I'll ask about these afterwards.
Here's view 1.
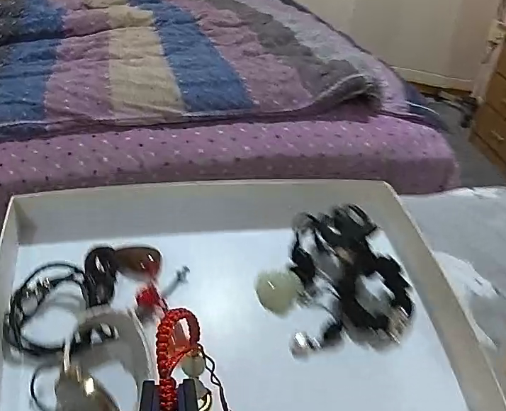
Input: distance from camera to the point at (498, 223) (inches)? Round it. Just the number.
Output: 18
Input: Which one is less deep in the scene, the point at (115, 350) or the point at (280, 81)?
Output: point at (115, 350)
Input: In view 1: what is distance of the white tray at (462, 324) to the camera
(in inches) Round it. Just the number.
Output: 12
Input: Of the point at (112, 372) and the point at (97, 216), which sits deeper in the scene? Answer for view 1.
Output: point at (97, 216)
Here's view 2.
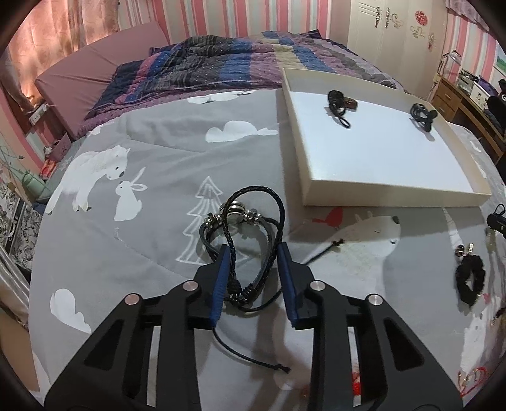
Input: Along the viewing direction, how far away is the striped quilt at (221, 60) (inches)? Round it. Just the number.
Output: 40
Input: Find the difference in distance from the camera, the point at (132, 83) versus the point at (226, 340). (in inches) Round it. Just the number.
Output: 34
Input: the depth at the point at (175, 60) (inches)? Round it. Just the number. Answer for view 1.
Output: 46
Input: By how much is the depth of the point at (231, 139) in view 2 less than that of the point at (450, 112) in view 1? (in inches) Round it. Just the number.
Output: 97
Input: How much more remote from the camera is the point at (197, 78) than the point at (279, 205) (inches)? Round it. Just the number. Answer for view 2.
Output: 28
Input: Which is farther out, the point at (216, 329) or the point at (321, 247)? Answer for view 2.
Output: point at (321, 247)
